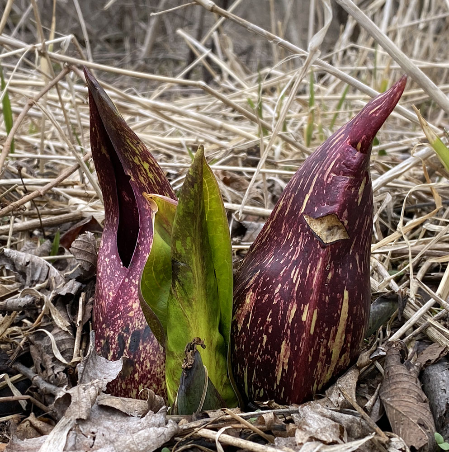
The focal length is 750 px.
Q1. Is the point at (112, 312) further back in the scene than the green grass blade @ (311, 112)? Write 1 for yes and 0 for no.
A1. 0

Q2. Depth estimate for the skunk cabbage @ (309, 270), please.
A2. roughly 251mm

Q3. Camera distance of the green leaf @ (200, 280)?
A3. roughly 255mm

